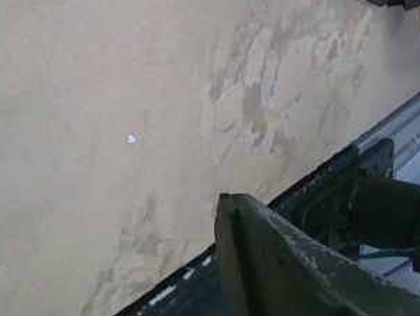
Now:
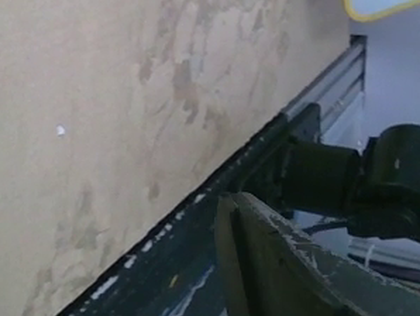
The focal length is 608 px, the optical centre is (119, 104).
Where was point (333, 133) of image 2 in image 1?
[407, 170]
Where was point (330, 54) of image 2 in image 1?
[408, 90]
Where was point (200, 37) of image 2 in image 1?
[273, 62]
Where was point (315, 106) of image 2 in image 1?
[388, 141]
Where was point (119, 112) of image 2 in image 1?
[187, 127]
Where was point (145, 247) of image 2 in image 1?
[205, 261]
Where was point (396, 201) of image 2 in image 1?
out of view
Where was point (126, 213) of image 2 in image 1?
[188, 226]
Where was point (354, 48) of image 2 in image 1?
out of view
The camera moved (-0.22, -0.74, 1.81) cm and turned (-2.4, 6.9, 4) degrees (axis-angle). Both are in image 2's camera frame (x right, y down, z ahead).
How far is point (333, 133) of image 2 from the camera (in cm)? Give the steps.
Same point in image 1: (407, 170)
Lens distortion: small
Corrected for the turn = (407, 170) rotated by (2.4, -6.9, -4) degrees = (324, 125)
Shift in x = 324 − 333 = -9 px, too small to triangulate
Estimated depth ≈ 69.3 cm
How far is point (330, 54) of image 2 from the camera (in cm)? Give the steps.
Same point in image 1: (408, 90)
Lens distortion: small
Corrected for the turn = (408, 90) rotated by (2.4, -6.9, -4) degrees = (321, 49)
Shift in x = 321 − 330 = -9 px, too small to triangulate
Estimated depth ≈ 66.5 cm
